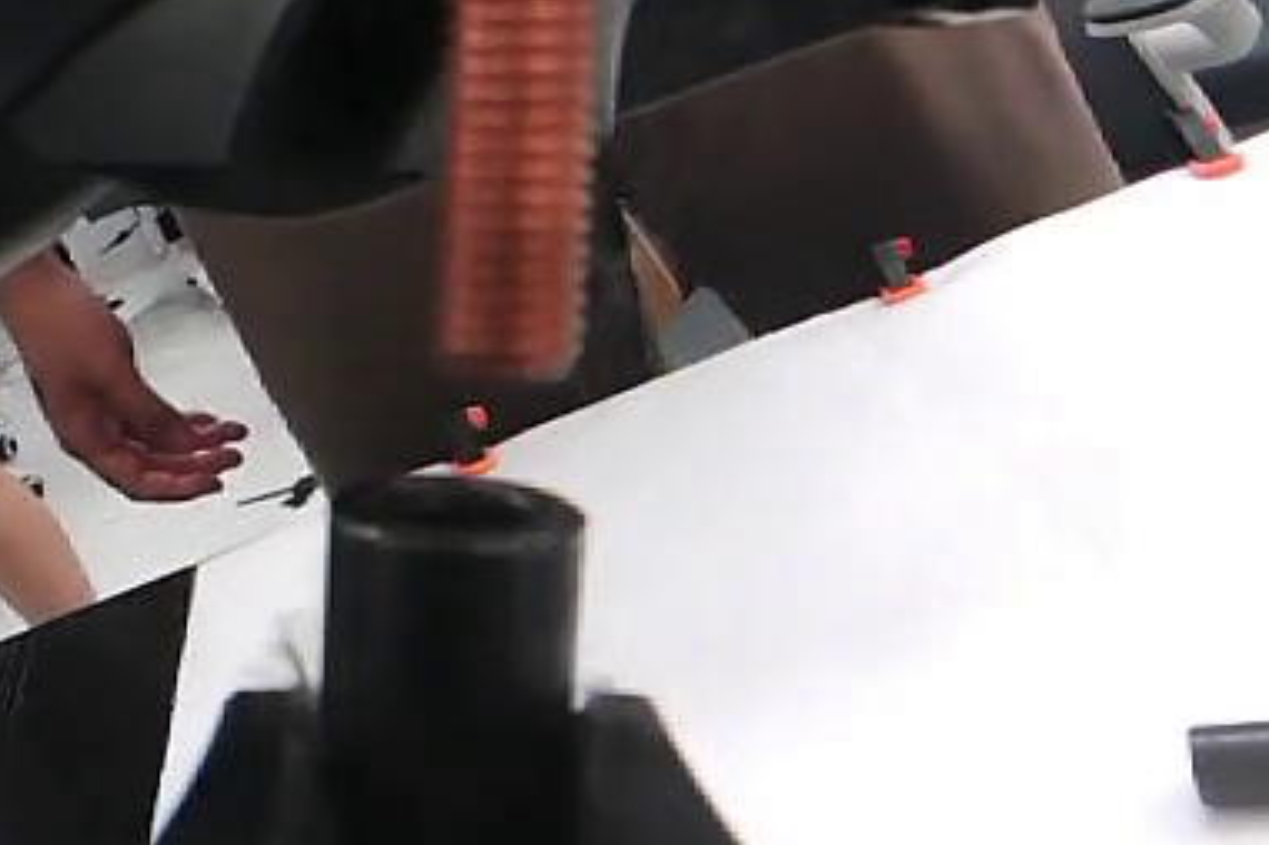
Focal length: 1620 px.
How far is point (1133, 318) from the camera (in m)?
0.60
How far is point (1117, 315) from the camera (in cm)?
60.8
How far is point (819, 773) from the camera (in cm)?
43.6
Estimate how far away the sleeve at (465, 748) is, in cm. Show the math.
Real size: about 1.7 cm
Edges: (317, 744), (574, 751)
Size in pixels = sqrt((574 - 317)^2 + (751 - 744)^2) = 257 px
Distance = focal length * real size / size in pixels = 1620 * 1.7 / 257 = 10.7 cm
